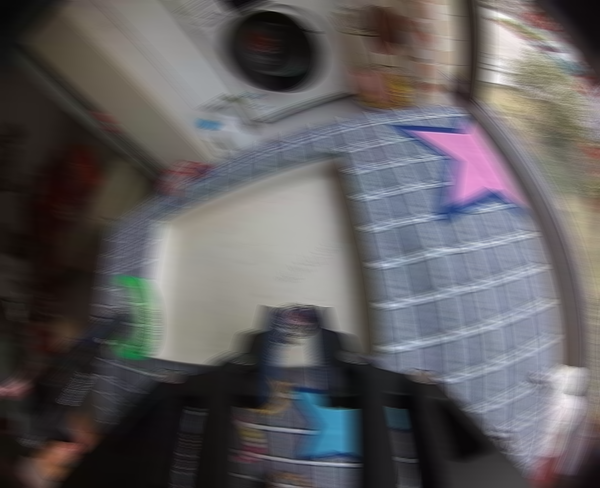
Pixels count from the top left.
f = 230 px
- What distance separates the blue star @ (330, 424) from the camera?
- Approximately 172 mm
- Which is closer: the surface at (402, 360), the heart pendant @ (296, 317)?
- The heart pendant @ (296, 317)
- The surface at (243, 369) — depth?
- Approximately 69 mm
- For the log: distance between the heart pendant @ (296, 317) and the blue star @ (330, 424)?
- Approximately 134 mm
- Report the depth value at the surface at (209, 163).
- Approximately 1162 mm
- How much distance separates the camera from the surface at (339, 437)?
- Approximately 163 mm
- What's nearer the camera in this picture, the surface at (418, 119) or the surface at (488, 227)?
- The surface at (488, 227)
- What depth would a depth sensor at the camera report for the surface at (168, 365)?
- Approximately 260 mm
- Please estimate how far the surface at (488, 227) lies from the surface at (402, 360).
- Approximately 160 mm
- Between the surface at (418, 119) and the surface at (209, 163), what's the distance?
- Approximately 1171 mm
